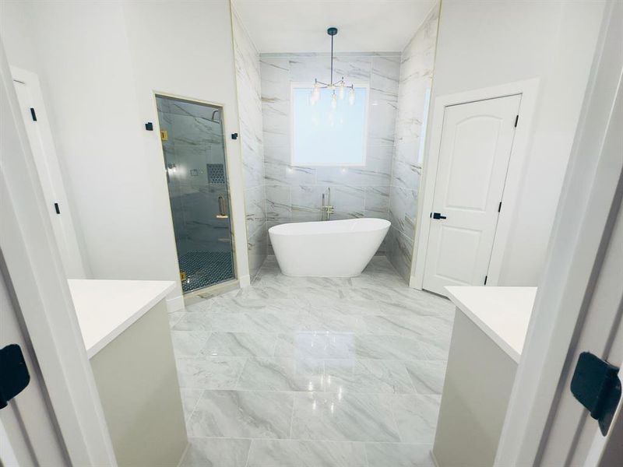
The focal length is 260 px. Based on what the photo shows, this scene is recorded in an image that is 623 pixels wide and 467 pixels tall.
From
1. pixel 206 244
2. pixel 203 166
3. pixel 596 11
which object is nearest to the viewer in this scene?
pixel 596 11

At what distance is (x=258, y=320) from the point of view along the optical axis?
8.63 feet

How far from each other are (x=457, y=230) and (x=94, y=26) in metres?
3.71

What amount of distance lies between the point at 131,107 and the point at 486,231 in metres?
3.44

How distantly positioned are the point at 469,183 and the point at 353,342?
6.42 feet

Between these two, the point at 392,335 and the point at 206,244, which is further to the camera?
the point at 206,244

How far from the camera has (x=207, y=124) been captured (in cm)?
305

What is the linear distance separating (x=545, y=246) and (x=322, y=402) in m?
2.33

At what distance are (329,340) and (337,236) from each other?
1.39 m

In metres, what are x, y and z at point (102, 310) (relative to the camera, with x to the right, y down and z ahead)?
(-0.78, 0.29, 0.98)

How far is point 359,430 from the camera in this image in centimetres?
154

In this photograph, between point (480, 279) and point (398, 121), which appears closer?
point (480, 279)

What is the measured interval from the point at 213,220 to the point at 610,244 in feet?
13.0

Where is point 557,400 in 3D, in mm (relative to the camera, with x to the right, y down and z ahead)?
(473, 321, 504)

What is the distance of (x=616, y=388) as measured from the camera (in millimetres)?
397

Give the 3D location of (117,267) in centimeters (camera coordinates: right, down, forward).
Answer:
(-186, 33, 253)

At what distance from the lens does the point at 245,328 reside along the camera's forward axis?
251 cm

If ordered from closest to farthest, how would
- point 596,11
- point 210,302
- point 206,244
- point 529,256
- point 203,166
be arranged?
1. point 596,11
2. point 529,256
3. point 210,302
4. point 203,166
5. point 206,244

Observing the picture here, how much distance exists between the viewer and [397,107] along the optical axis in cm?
391

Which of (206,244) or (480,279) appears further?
(206,244)

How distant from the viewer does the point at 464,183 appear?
8.88 ft

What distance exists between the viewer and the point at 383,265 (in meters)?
4.05

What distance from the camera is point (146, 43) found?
7.08ft
